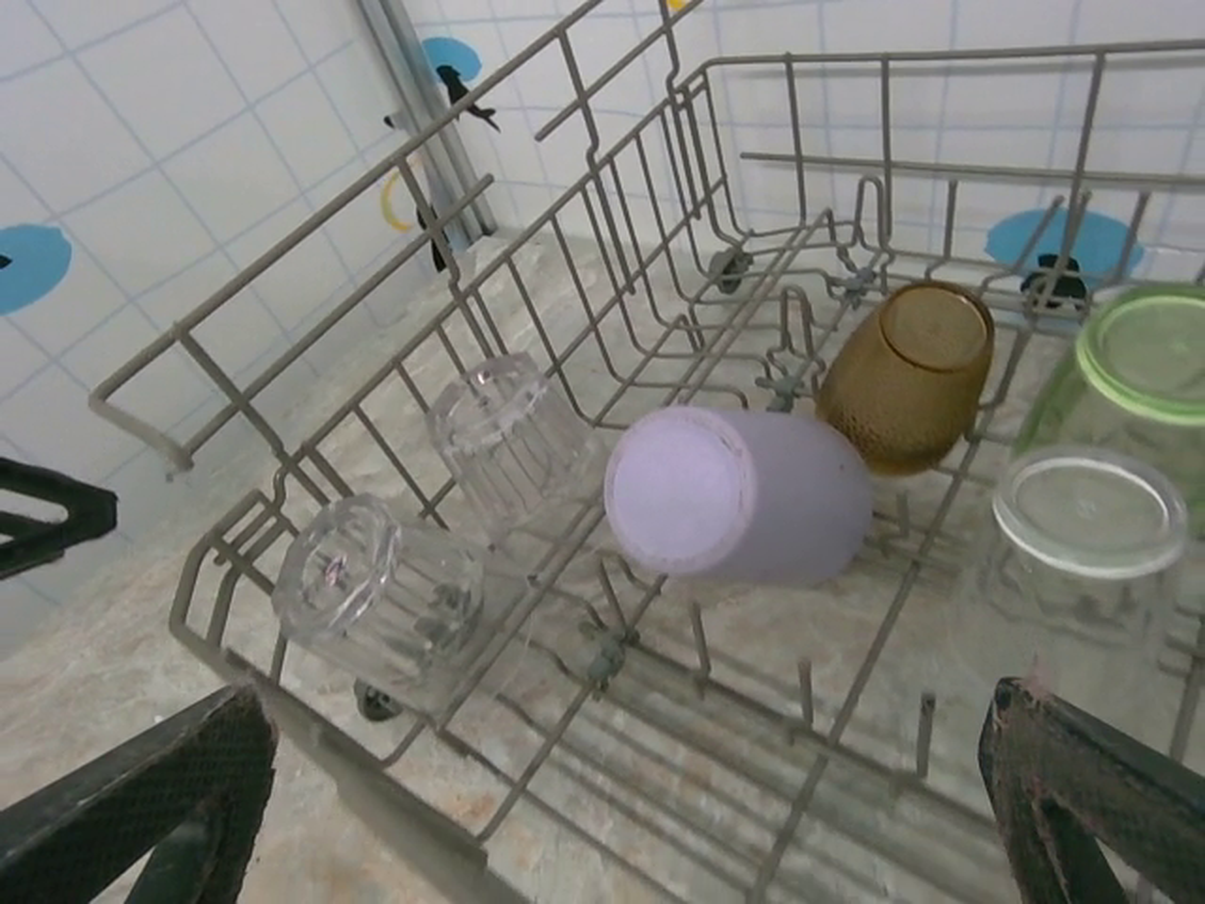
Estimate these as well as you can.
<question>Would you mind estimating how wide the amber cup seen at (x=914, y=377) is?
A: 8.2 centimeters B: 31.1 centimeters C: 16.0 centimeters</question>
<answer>A: 8.2 centimeters</answer>
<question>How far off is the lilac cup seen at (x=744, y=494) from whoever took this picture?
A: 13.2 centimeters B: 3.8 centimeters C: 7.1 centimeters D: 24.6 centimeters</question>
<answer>D: 24.6 centimeters</answer>
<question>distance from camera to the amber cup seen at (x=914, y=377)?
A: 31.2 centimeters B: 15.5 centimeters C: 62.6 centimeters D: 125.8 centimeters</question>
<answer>A: 31.2 centimeters</answer>
